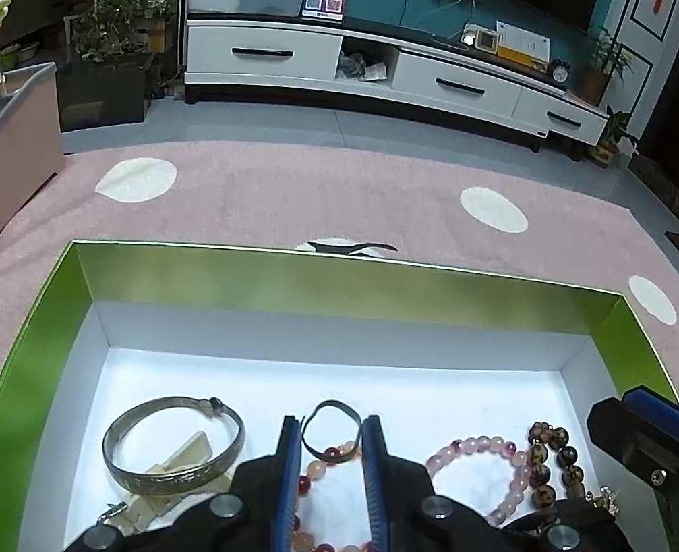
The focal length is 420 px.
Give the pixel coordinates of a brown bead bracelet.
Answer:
[552, 461]

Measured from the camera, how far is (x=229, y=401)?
0.18 m

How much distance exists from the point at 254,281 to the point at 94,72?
155.9 centimetres

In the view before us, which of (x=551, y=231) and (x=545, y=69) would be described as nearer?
(x=551, y=231)

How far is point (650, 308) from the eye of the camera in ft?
1.06

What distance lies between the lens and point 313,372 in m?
0.20

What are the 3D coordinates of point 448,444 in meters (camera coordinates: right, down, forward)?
(0.054, 0.082, 0.188)

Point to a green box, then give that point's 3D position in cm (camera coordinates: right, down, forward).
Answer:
(13, 360), at (-10.7, 2.4, 10.2)

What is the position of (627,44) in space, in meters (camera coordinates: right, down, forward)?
(1.648, -1.392, 1.683)

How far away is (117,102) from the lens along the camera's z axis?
1.30 metres

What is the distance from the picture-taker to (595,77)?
1752mm

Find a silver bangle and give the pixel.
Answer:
(171, 445)

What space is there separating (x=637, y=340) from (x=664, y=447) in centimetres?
9.8

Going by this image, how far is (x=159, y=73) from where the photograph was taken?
4.927 ft

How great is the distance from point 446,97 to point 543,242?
152.1cm

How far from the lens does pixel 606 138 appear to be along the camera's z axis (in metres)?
1.99

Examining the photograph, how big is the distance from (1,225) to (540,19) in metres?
2.29

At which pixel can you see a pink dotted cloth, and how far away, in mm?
[262,198], 318 mm

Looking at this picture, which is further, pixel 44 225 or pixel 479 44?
pixel 479 44

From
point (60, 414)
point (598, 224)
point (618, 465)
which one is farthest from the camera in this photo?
point (598, 224)

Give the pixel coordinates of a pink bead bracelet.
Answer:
[471,455]

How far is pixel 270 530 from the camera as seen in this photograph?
0.232 ft
